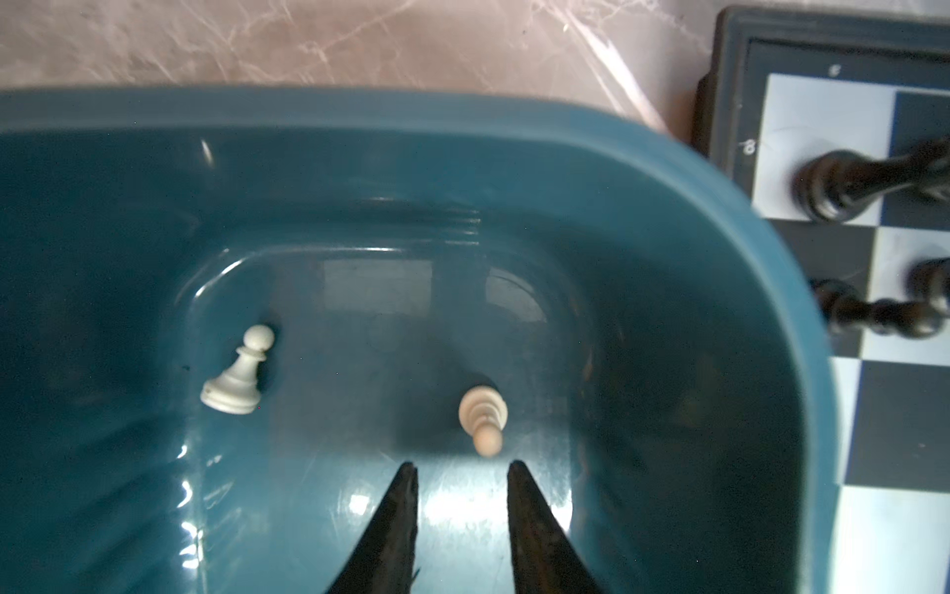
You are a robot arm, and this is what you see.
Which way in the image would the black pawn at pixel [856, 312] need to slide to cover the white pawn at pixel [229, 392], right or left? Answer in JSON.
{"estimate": "left"}
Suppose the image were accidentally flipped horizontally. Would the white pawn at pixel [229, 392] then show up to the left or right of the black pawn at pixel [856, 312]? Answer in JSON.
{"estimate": "right"}
